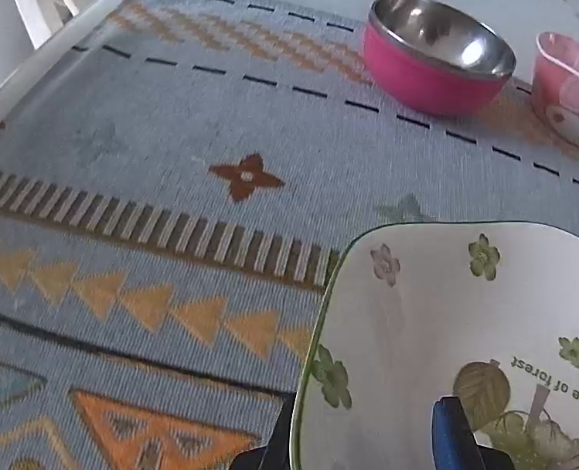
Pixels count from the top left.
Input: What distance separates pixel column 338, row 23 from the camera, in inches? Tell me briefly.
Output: The camera sees pixel column 338, row 23 at a depth of 16.8 inches.
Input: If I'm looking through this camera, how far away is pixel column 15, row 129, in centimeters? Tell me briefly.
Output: The z-distance from the camera to pixel column 15, row 129 is 27.5 centimeters.
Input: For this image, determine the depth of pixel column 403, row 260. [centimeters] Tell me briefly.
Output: In this image, the depth of pixel column 403, row 260 is roughly 15.6 centimeters.
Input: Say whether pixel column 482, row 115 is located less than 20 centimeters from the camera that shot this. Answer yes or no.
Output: no
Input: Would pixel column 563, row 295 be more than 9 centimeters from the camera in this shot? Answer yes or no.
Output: yes
